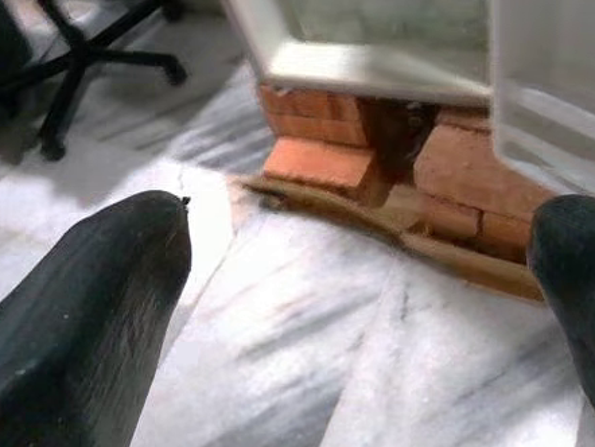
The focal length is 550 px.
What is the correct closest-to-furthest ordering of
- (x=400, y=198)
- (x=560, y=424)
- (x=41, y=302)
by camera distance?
(x=41, y=302) < (x=560, y=424) < (x=400, y=198)

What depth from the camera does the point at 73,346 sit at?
0.064 m

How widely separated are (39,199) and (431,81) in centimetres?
97.5

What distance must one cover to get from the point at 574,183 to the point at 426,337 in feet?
1.250

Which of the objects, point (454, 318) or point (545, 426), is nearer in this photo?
point (545, 426)

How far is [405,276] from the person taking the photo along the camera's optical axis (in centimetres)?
92.6

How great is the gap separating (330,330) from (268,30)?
1.667ft

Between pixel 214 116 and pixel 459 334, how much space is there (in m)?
0.770

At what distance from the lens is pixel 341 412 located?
83.9 cm

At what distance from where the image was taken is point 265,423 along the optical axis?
0.865 meters

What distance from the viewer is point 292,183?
103.8 cm

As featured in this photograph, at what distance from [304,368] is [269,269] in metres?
0.201

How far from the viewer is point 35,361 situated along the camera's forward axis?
61 mm

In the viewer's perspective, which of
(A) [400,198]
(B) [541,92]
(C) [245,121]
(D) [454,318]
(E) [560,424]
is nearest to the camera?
(B) [541,92]

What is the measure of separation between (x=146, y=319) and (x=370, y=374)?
814mm

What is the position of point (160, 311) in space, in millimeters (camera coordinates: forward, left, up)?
(91, 22, -14)

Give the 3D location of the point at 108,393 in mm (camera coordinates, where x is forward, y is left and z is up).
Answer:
(72, 24, -22)

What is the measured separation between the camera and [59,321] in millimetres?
64

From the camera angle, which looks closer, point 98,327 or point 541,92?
point 98,327

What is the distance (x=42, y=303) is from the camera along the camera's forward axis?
66 mm

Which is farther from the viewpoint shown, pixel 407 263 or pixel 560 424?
pixel 407 263

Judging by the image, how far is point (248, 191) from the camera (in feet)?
3.725

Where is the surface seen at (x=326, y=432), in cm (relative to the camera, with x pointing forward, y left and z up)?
(83.1, -4.4, -31.0)
